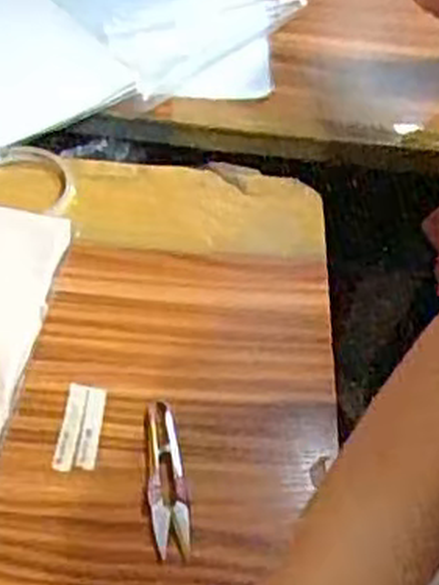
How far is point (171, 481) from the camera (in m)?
0.585
